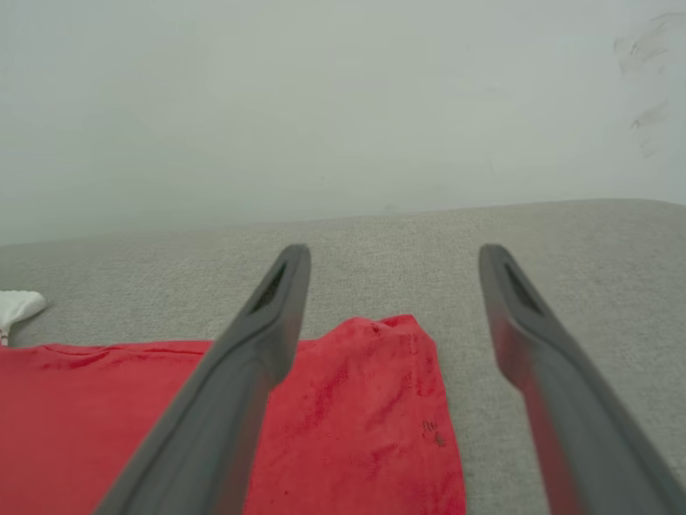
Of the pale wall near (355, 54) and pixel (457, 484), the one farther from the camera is the pale wall near (355, 54).
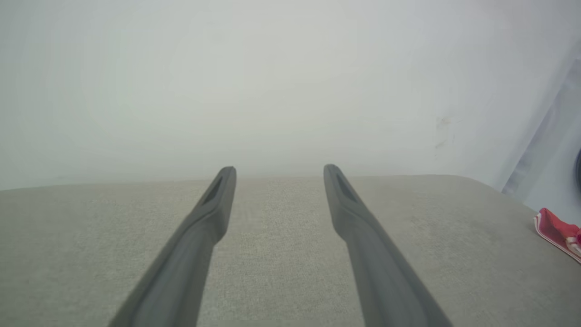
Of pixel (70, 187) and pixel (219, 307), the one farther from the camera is pixel (70, 187).
